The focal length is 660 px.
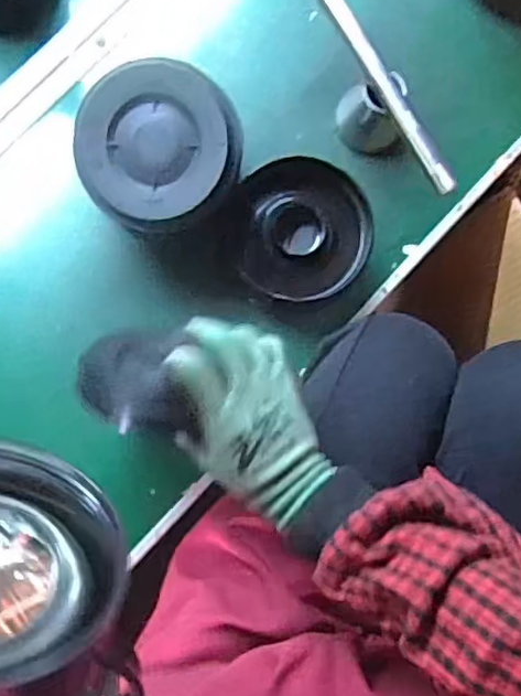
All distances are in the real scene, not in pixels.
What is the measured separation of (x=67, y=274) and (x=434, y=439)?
1.133ft

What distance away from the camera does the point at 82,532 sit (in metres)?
0.311

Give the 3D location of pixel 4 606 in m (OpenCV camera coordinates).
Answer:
(-0.110, 0.111, 0.274)

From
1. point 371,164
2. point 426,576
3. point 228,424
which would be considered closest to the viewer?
point 426,576

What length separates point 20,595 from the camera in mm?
280

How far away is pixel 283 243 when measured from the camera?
1.896 ft

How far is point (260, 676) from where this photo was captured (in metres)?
0.427

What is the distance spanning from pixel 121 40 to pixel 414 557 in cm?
51.2

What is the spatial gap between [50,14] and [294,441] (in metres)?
0.456

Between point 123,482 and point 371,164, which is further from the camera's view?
point 371,164

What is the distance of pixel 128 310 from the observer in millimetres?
588

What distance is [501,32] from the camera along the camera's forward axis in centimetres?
65.4

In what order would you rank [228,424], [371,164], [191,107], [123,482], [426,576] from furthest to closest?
[371,164] → [123,482] → [191,107] → [228,424] → [426,576]

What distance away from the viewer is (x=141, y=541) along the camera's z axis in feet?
1.799

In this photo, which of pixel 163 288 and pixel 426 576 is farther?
pixel 163 288

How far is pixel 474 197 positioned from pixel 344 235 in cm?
14.0

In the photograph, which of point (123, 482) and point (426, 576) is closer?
point (426, 576)

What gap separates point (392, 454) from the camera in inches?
21.17

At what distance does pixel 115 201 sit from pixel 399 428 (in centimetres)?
28.7

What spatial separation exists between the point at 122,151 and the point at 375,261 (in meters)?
0.243

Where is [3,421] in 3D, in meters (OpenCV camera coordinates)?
(-0.229, 0.066, 0.579)

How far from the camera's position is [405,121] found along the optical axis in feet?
1.881

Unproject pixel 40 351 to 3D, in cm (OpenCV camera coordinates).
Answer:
(-19.6, 0.3, 58.5)
